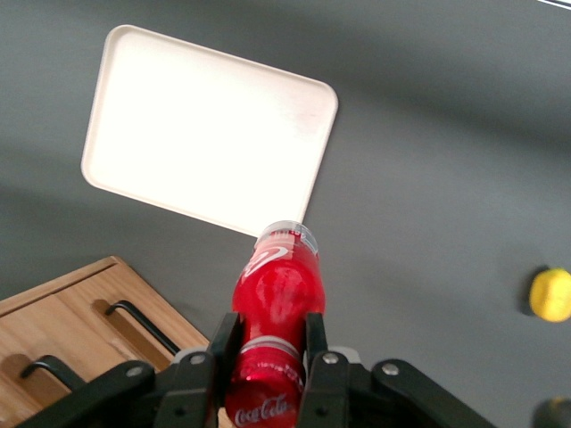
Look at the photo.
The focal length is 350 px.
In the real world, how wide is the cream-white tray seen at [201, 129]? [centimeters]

26.9

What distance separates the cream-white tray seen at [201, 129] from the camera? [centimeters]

56.2

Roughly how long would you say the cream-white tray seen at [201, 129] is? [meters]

0.386

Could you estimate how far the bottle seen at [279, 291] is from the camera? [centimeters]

16.0

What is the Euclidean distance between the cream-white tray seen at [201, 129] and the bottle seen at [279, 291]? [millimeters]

460

